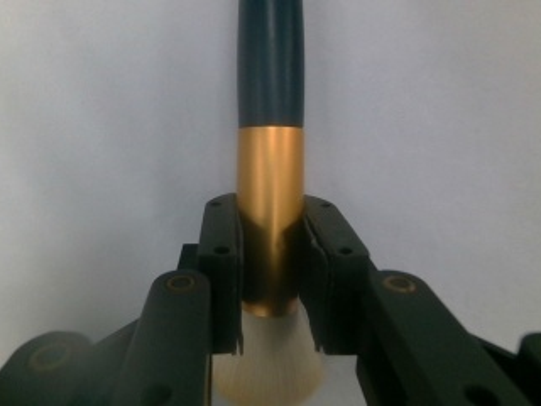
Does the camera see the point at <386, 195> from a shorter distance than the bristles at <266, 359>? No
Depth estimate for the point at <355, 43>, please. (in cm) Approximately 10.7 cm
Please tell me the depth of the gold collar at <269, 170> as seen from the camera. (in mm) Approximately 75 mm
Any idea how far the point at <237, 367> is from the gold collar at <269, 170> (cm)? Approximately 5.0 cm
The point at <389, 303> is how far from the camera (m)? Approximately 0.063 m
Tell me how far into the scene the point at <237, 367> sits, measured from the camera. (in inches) Approximately 3.5 in
